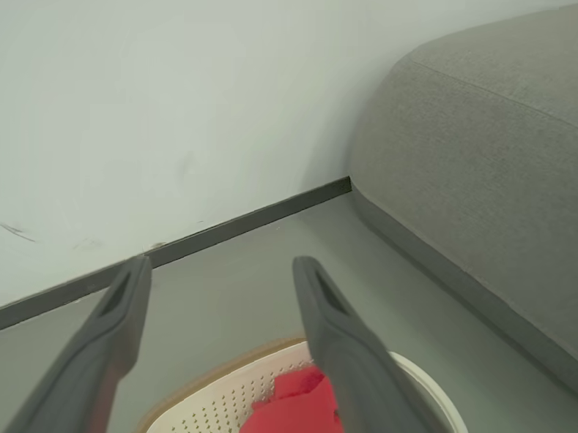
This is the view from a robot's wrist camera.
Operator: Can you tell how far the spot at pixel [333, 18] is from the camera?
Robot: Roughly 532 millimetres.
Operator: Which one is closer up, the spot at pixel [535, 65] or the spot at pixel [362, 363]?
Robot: The spot at pixel [362, 363].
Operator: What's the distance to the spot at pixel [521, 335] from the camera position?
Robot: Roughly 529 millimetres.
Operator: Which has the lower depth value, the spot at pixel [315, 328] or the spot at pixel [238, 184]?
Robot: The spot at pixel [315, 328].
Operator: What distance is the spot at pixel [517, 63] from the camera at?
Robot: Roughly 466 millimetres.
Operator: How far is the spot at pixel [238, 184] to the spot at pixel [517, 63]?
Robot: Roughly 419 millimetres.
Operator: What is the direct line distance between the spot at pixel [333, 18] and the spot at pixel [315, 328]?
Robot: Roughly 543 millimetres.
